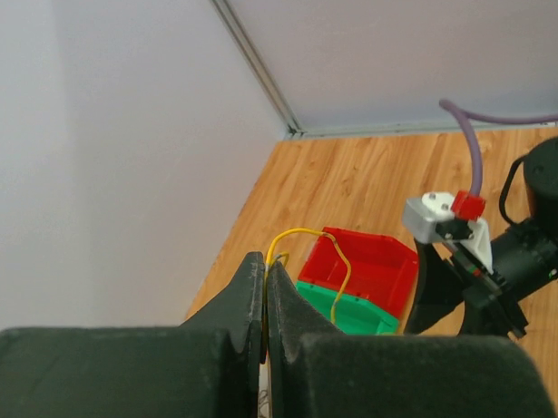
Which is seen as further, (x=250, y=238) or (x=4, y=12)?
(x=250, y=238)

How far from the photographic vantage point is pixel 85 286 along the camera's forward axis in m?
0.70

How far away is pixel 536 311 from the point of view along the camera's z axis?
0.58 m

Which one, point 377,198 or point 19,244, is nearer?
point 19,244

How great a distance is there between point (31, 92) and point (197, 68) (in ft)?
1.21

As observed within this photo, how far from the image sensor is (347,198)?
34.74 inches

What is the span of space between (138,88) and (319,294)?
528 millimetres

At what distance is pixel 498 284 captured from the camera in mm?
320

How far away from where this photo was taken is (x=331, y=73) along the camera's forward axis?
0.96m

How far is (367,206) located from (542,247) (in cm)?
51.2

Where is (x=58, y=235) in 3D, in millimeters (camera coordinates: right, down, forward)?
(-379, 45, 657)

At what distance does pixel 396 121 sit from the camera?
100.4 cm

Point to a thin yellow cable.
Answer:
[302, 232]

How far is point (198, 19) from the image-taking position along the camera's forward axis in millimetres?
876

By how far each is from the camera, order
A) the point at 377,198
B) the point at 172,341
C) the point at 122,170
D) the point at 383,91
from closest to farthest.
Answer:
1. the point at 172,341
2. the point at 122,170
3. the point at 377,198
4. the point at 383,91

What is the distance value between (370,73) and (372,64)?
2.4 centimetres

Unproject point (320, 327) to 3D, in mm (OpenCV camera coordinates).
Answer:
(9, 25, 82)

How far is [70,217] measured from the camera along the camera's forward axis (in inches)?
26.42
